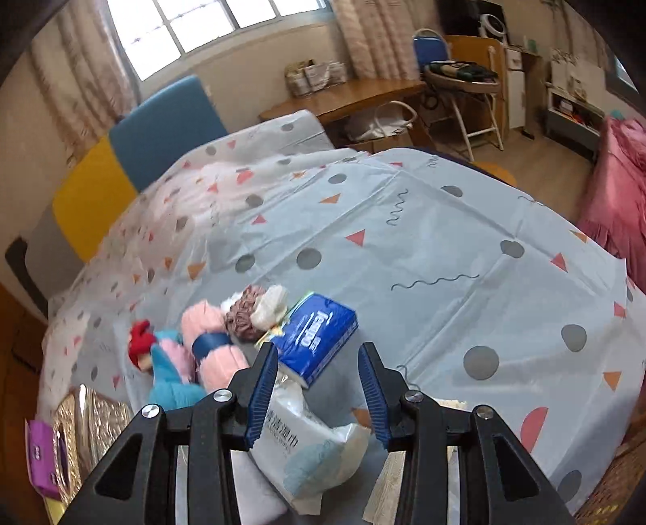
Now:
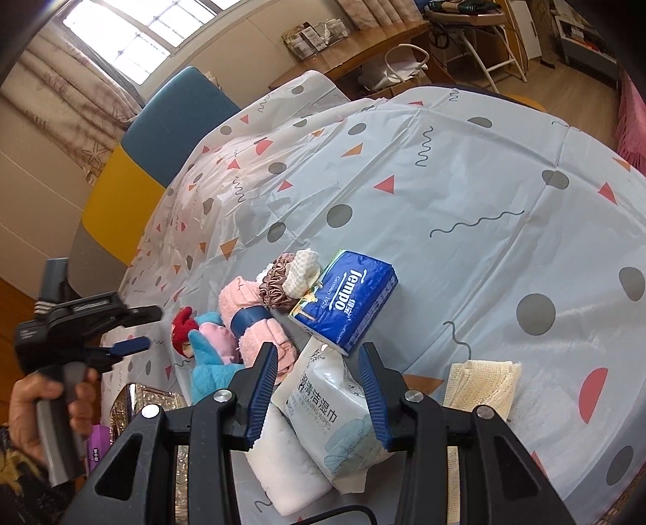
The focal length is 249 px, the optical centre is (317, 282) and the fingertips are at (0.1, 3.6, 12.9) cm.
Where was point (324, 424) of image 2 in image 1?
[284, 448]
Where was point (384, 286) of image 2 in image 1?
[346, 329]
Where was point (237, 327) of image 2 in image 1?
[199, 348]
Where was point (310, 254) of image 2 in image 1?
[283, 290]
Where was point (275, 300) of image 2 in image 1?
[242, 329]
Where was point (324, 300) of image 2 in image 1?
[291, 335]
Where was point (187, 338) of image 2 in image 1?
[148, 351]
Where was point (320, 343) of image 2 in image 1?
[281, 375]
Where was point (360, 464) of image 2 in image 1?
[318, 487]
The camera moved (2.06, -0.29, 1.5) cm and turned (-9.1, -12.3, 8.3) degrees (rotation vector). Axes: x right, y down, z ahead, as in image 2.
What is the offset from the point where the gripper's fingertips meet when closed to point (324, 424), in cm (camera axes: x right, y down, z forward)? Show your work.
In image 1: (284, 448)
Lens distortion: too large to triangulate
Depth ~ 14.6 cm
Right of the camera ~ 0.5 cm
Down from the camera ~ 9.5 cm
From the fingertips = (right, down, depth) - fingertips = (0.5, 9.5, 14.6) - (0.1, 3.6, 12.9) = (0.4, 5.9, 1.7) cm
Would closing now pinch that exact spot? no
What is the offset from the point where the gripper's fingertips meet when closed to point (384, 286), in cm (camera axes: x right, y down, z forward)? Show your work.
In image 1: (346, 329)
Lens distortion: small
With the camera's turn undone = (346, 329) rotated by (9.1, 12.3, -8.3) degrees = (405, 281)
Parallax in x = 405 - 384 = 21 px
Pixels from centre = 405 - 317 = 88 px
Depth = (focal length * move right - pixels from centre * move ahead) / parallax = (249 * 2.06 - 88 * 1.5) / 21 = (512.94 - 132) / 21 = 380.94 / 21 = 18.1 cm
Right of the camera = (x - centre x) * depth / focal length = (384 - 317) * 18.1 / 249 = 4.9 cm
Down from the camera = (y - centre y) * depth / focal length = (286 - 282) * 18.1 / 249 = 0.3 cm
From the fingertips = (right, down, depth) - fingertips = (4.9, 0.3, 18.1) - (0.1, 3.6, 12.9) = (4.8, -3.3, 5.2) cm
Would closing now pinch that exact spot? no
